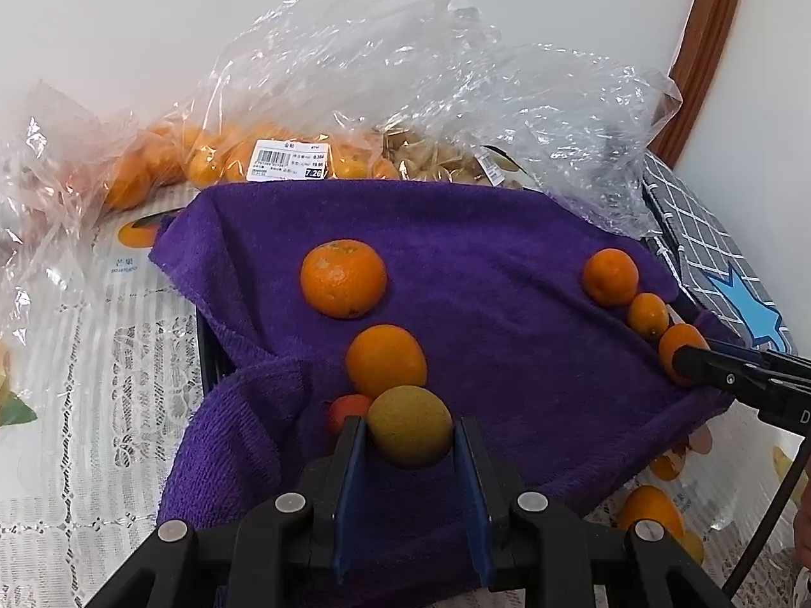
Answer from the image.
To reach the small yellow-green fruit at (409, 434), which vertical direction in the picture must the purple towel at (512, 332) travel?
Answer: Down.
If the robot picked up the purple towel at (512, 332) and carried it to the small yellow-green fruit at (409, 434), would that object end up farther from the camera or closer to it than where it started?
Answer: Closer.
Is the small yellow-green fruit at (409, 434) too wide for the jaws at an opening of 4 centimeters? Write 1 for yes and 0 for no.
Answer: 0
